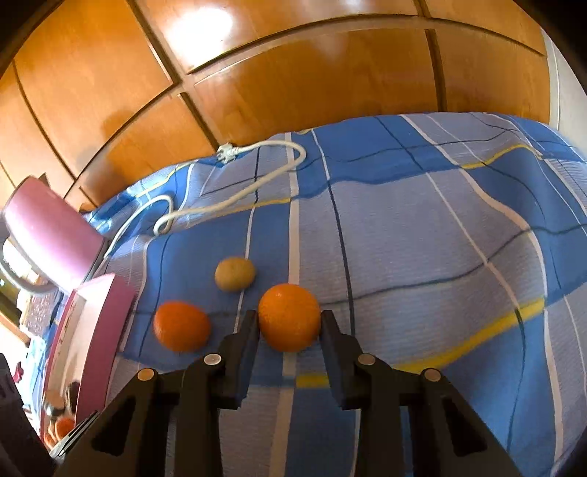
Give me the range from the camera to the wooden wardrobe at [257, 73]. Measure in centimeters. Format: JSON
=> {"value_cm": 24.3}
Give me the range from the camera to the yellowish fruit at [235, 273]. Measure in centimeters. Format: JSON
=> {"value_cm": 15.5}
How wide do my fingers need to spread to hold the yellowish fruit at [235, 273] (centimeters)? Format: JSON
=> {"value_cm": 3.0}
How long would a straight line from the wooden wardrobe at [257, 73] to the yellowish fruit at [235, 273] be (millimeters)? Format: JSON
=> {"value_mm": 287}
